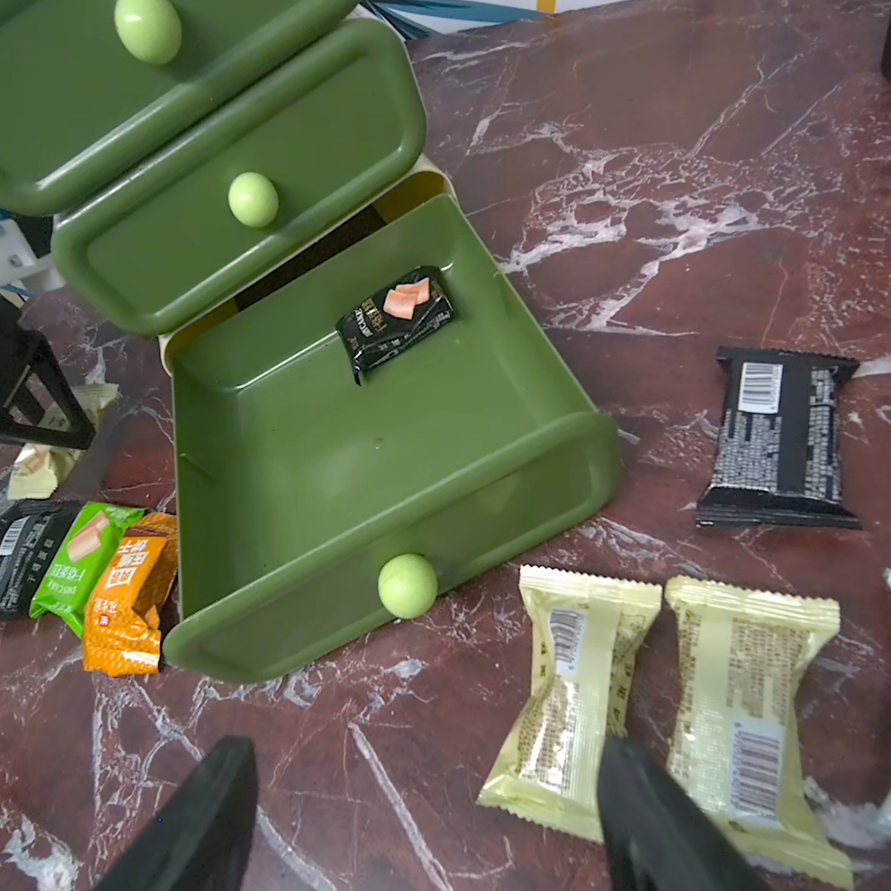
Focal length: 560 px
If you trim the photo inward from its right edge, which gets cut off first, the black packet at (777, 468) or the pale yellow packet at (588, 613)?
The black packet
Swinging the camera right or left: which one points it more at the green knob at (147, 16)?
Left
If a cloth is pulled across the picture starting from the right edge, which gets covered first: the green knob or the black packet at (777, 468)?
The black packet
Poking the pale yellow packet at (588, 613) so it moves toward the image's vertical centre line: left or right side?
Right
